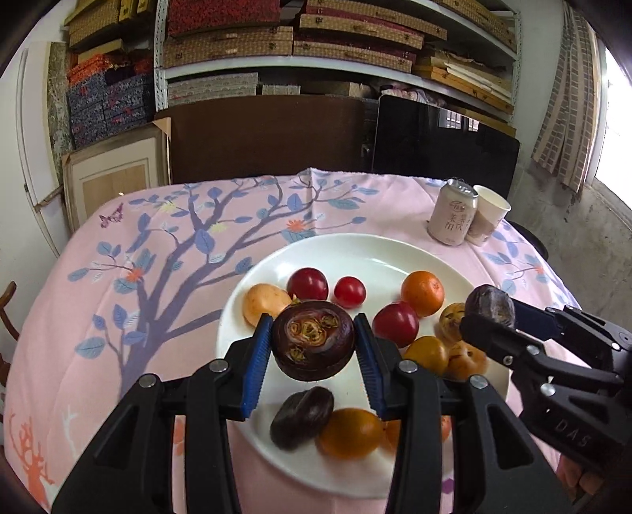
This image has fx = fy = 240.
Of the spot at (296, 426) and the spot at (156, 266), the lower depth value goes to the spot at (296, 426).
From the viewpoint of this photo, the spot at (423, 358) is 6.2 inches away.
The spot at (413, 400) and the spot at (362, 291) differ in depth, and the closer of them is the spot at (413, 400).
